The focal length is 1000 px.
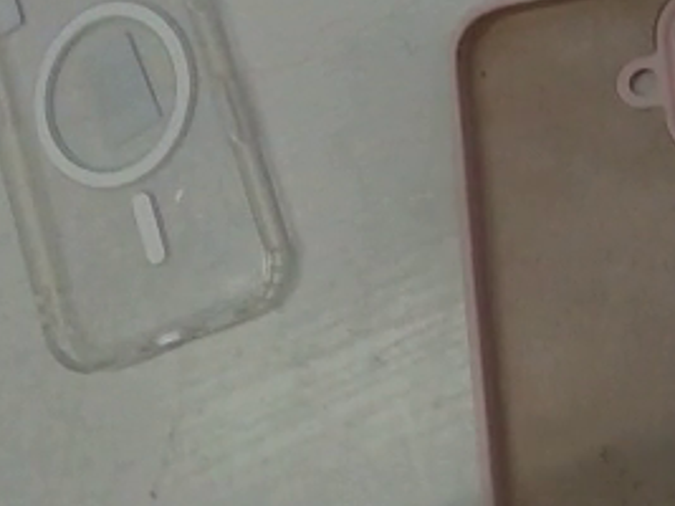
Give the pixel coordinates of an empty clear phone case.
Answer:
(117, 94)

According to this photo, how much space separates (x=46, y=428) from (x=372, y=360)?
0.101 metres

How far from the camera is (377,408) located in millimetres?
244

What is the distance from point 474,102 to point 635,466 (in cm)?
8.7

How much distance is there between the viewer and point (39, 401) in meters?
0.280

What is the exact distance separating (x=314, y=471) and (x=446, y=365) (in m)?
0.045

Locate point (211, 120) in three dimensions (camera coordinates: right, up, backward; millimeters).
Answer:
(-33, 34, -253)

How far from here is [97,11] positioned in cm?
26.2

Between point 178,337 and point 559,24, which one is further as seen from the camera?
point 178,337

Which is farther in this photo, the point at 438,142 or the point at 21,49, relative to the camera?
the point at 21,49

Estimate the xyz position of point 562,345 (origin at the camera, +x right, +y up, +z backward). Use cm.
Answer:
(4.9, -2.0, -22.5)

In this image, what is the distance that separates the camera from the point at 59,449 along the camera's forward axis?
0.279 metres

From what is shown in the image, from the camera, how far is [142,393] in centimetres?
26.8

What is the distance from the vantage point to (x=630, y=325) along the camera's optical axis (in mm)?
219

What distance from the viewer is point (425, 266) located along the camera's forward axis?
0.237m

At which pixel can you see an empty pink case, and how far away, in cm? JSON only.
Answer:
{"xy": [658, 332], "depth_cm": 21.7}

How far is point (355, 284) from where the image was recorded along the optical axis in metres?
0.243

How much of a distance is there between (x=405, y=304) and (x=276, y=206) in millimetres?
40

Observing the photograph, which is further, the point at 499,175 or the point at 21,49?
the point at 21,49
